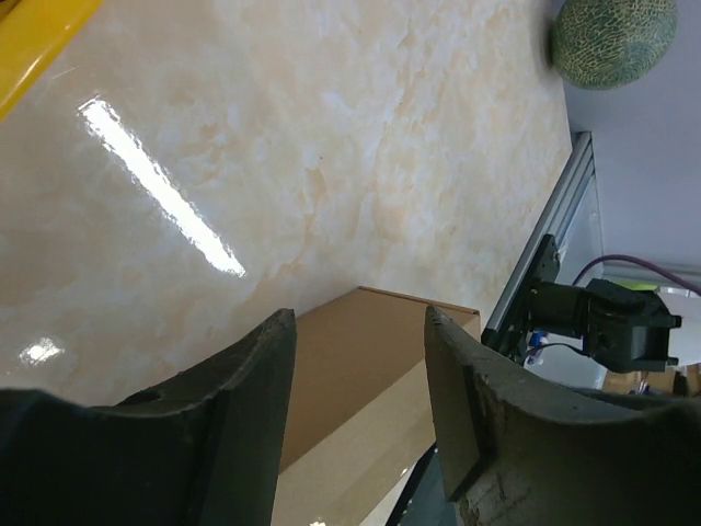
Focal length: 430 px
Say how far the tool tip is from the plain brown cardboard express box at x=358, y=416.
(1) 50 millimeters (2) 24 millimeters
1
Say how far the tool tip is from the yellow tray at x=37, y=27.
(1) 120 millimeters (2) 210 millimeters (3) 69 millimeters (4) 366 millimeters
1
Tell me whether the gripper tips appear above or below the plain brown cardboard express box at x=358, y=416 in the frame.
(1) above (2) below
1
